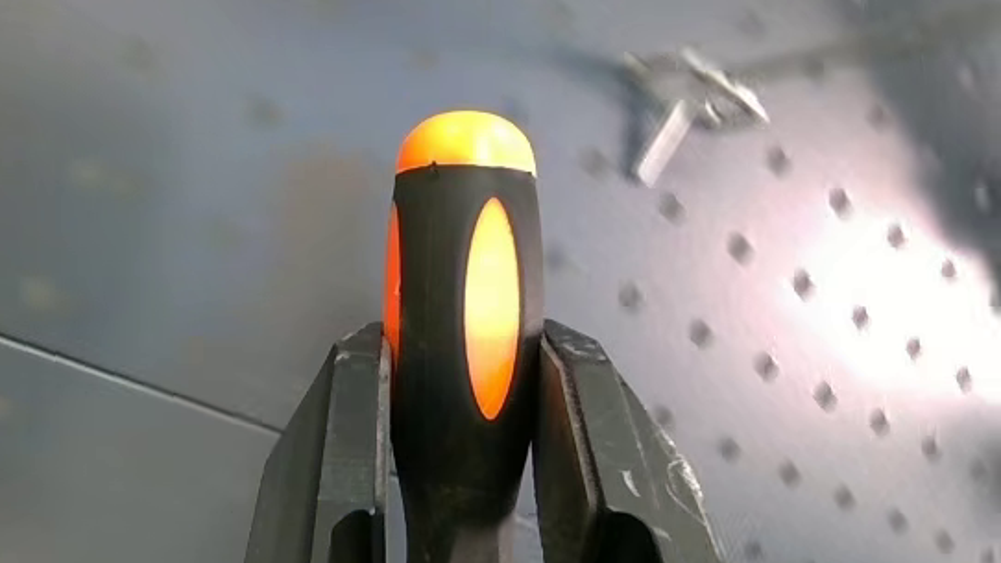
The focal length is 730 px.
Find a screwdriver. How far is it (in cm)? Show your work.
Location: (460, 320)
Edge pixels: (392, 360), (536, 360)
Size in the image = 536 - 392 = 144 px
Actual size: about 2.3 cm
Distance = focal length * actual size / size in the image = 730 * 2.3 / 144 = 11.7 cm
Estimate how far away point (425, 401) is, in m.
0.111
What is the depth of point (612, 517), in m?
0.080
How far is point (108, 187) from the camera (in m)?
0.146
